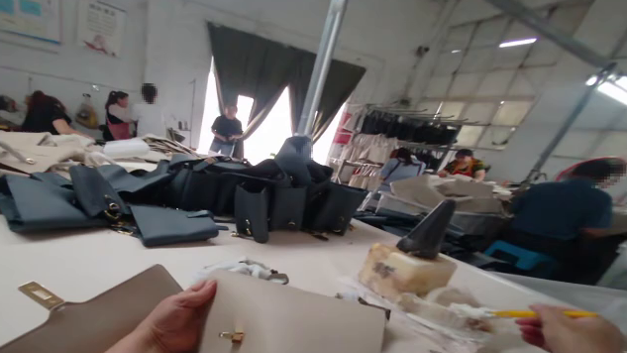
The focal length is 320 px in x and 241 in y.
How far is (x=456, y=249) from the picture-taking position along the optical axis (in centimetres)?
123.8

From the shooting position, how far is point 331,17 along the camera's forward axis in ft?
4.94

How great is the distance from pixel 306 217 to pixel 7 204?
0.77 m

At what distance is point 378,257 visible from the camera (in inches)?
23.90

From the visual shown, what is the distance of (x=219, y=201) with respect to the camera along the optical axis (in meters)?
0.94

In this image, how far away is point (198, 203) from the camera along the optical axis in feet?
3.00

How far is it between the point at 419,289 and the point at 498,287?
1.249 feet

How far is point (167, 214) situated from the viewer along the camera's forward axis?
723mm

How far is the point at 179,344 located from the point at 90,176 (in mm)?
636

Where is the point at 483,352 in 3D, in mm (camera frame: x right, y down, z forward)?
(245, 334, 446)

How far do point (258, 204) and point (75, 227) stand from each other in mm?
429

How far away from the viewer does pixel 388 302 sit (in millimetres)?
558

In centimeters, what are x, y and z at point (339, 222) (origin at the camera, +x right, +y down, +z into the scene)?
(7.7, 18.7, 98.2)

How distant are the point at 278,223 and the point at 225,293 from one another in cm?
58.3

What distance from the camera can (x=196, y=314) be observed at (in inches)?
11.97

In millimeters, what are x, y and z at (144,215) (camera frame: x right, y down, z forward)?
(-408, 115, 703)

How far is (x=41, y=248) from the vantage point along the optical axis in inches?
19.59
